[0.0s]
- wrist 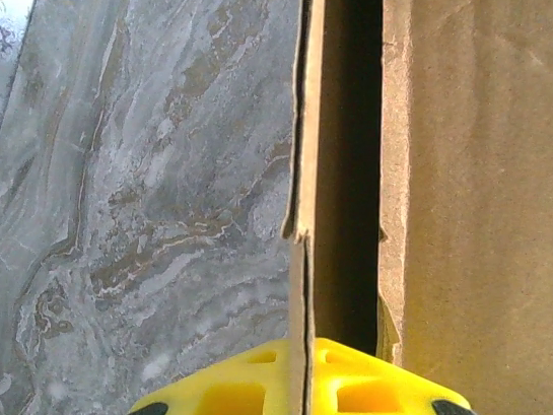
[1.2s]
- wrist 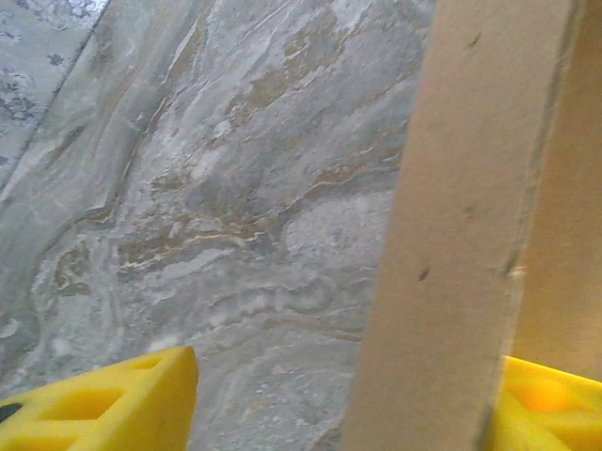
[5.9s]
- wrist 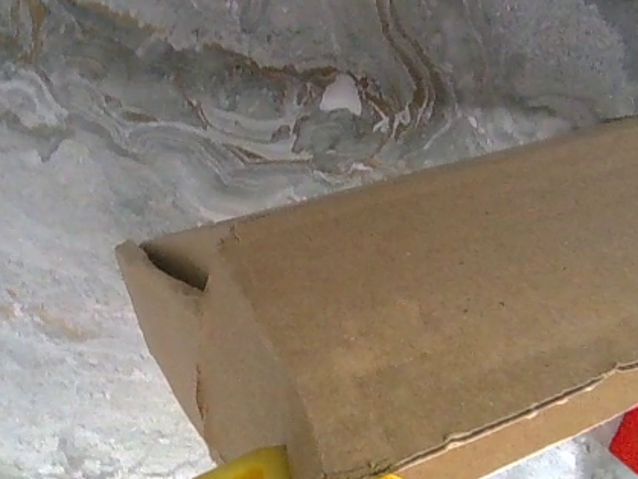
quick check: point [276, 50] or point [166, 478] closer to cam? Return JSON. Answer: {"estimate": "point [276, 50]"}
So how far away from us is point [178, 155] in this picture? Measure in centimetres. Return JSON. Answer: {"estimate_cm": 26.2}
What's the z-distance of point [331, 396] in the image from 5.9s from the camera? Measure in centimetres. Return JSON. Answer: {"estimate_cm": 8.8}
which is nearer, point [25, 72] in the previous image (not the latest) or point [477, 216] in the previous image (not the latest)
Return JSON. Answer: {"estimate": "point [477, 216] in the previous image (not the latest)"}
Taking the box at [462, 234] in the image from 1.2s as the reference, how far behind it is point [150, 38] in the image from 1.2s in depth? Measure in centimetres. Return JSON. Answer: {"estimate_cm": 27.1}
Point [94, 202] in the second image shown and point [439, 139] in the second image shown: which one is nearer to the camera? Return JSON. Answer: {"estimate": "point [439, 139] in the second image shown"}
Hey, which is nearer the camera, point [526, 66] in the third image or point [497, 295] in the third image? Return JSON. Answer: {"estimate": "point [497, 295] in the third image"}
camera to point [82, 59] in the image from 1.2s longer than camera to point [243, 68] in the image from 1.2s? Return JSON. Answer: {"estimate": true}
